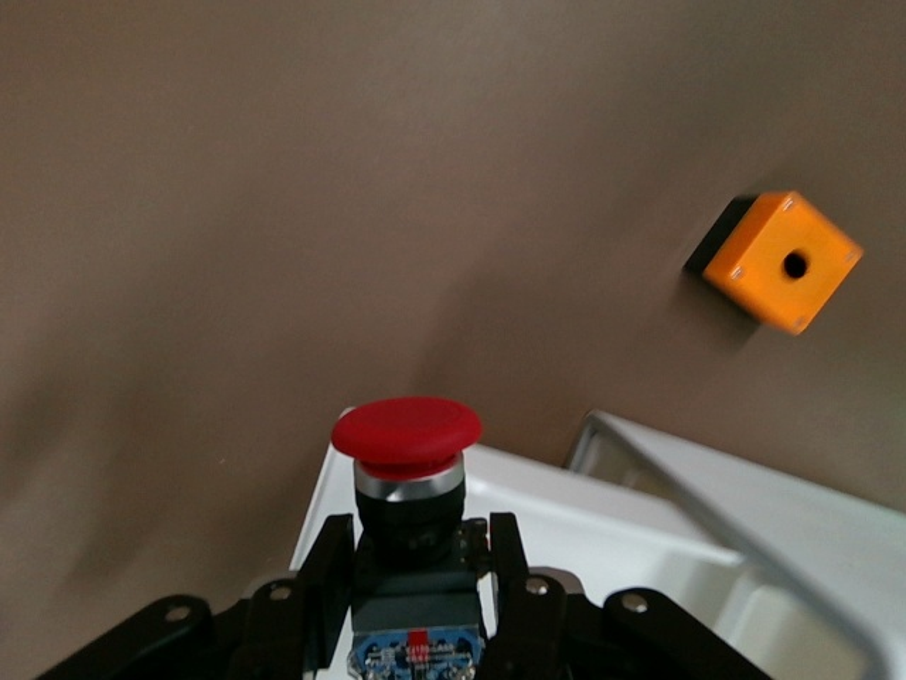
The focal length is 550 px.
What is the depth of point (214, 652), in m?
0.10
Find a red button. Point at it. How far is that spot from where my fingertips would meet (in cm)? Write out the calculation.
Where the fingertips would meet: at (420, 541), depth ≈ 16.4 cm
Red button: at (411, 438), depth ≈ 13.4 cm
Forward = object depth - fingertip depth = 13.4 - 16.4 = -3.0 cm
Right of the fingertips ≈ 0.0 cm
Down from the fingertips ≈ -3.6 cm
Distance = sqrt(forward^2 + right^2 + down^2) = sqrt((-3.0)^2 + 0.0^2 + (-3.6)^2) = 4.7 cm
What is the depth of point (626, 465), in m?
0.38
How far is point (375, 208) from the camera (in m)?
0.41
